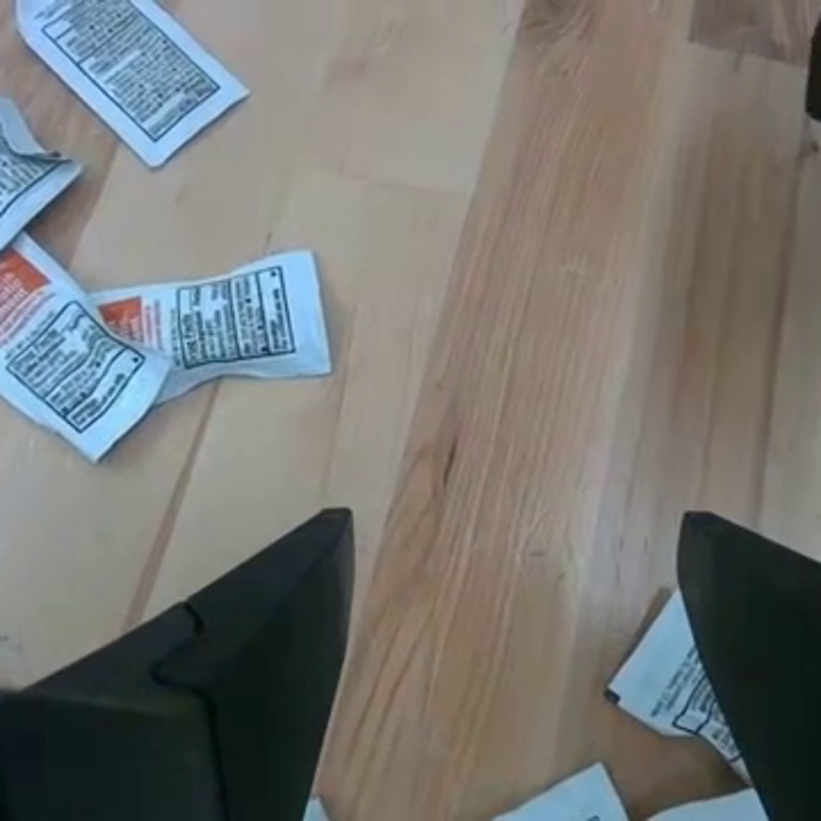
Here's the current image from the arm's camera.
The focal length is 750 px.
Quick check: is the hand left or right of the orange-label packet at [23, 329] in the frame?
Right
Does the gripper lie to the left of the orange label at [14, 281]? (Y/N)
N
